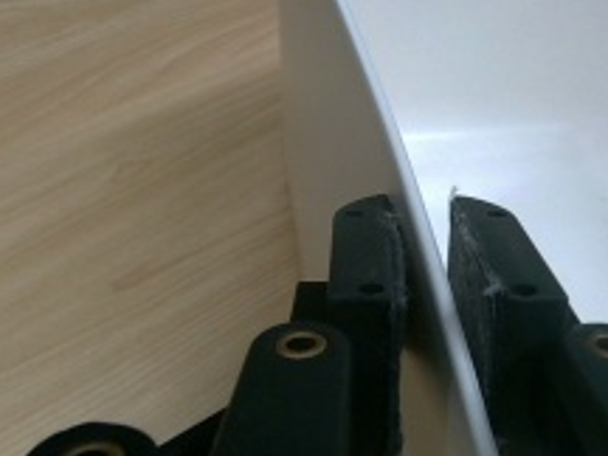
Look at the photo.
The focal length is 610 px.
the spot at (339, 52) observed depth ... 15.0 cm
the spot at (57, 153) depth estimate ... 31.0 cm
farther from lens, the spot at (35, 437) or the spot at (392, 66) ... the spot at (392, 66)
spatial distance the spot at (339, 52) to the spot at (57, 153) ... 20.5 cm
the spot at (274, 401) camera distance ... 6.4 cm
camera-nearest of the spot at (327, 111) and the spot at (226, 119) ... the spot at (327, 111)
range the spot at (35, 437) to the spot at (274, 401) ... 18.5 cm
measured distance the spot at (392, 66) to the spot at (226, 119) ... 9.3 cm
